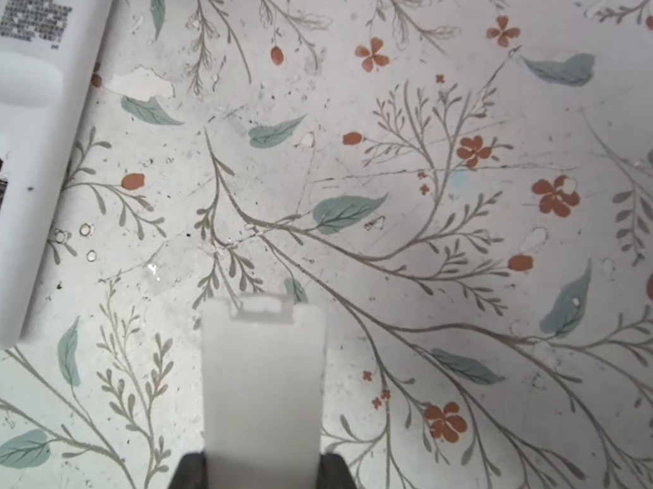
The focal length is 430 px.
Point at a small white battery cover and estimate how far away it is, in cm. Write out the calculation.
Position in the image: (265, 457)
Edges: (205, 428), (320, 428)
Apparent span = 320 - 205 = 115 px
Actual span: about 2.5 cm
Distance = focal length * actual span / apparent span = 430 * 2.5 / 115 = 9.3 cm
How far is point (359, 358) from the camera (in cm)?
17.6
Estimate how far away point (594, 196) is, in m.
0.17
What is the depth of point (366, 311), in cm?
17.7
